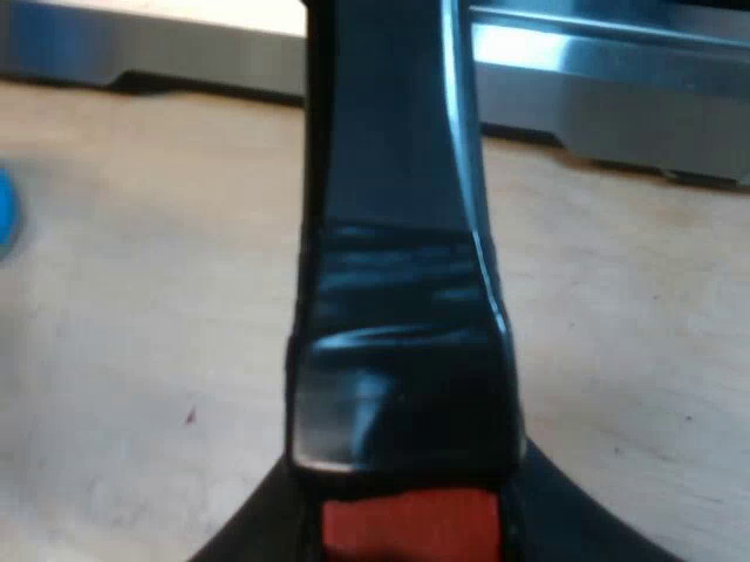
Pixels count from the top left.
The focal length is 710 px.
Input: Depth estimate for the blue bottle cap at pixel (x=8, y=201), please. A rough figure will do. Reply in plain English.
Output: Depth: 26 cm.
